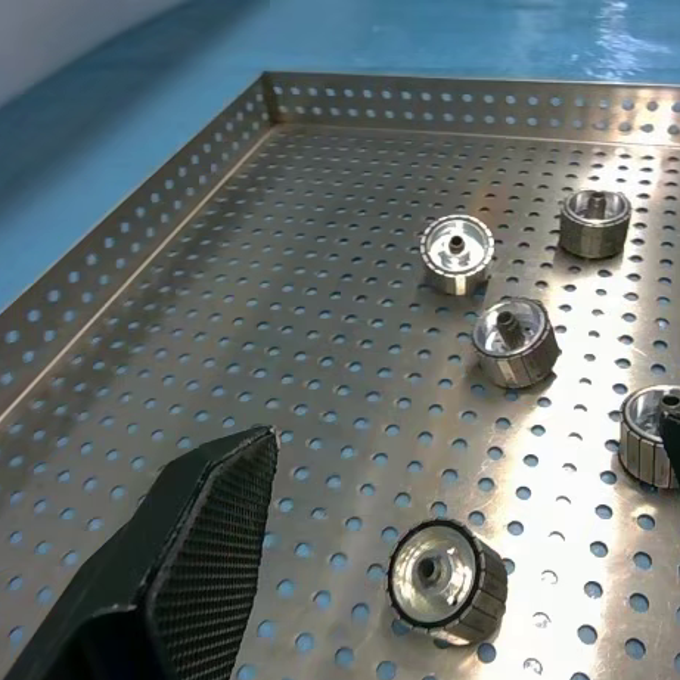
### What's the actual width across the metal roller at column 446, row 574?
4.1 centimeters.

